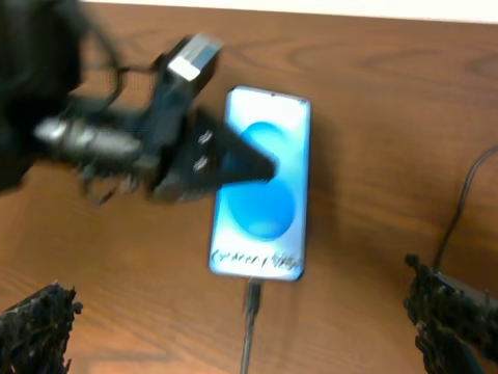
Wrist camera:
- From where this photo was taken, how far away is the phone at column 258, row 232 in cm?
= 24.9
- Follow the gripper's pointing line: does it get within 3 cm of the phone? Answer yes or no.
= no
